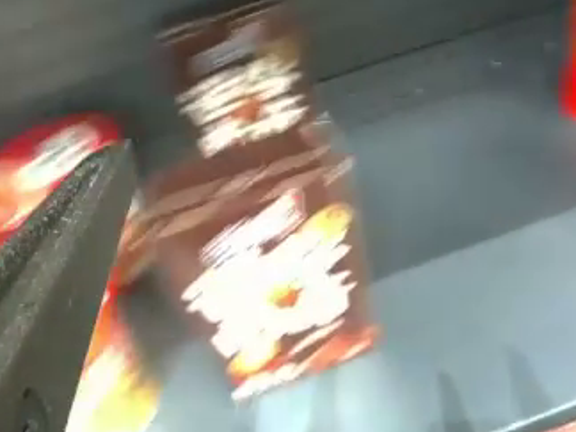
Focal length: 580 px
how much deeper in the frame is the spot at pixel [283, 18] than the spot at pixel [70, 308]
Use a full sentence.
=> Seen from the camera, the spot at pixel [283, 18] lies further off than the spot at pixel [70, 308] by about 299 mm.
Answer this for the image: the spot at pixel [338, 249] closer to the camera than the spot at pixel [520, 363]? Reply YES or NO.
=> YES
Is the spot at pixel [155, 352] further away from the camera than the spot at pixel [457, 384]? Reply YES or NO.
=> YES
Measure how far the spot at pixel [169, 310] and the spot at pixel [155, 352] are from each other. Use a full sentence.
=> The spot at pixel [155, 352] lies at a distance from the spot at pixel [169, 310] of about 34 mm.
